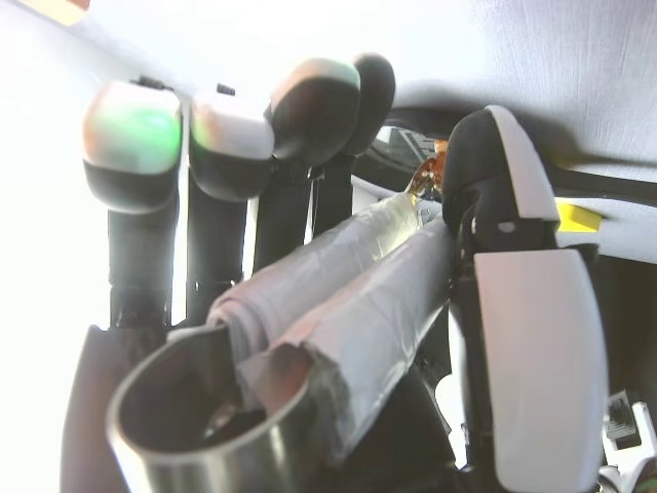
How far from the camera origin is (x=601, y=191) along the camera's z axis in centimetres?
17.8

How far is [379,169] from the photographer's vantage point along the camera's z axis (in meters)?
0.271

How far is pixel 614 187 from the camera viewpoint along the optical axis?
0.176 m

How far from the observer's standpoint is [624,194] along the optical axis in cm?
17.4
